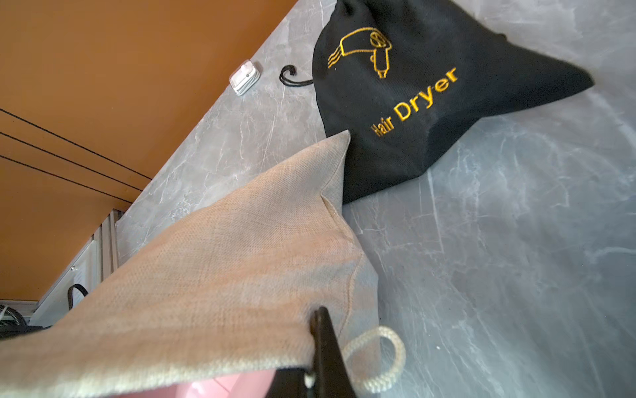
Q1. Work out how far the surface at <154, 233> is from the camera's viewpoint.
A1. 40.2 cm

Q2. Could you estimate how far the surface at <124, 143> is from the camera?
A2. 47.4 cm

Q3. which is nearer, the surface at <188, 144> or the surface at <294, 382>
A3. the surface at <294, 382>

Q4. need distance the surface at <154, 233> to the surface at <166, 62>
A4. 31.4 cm

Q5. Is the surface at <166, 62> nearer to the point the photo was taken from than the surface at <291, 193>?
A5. no

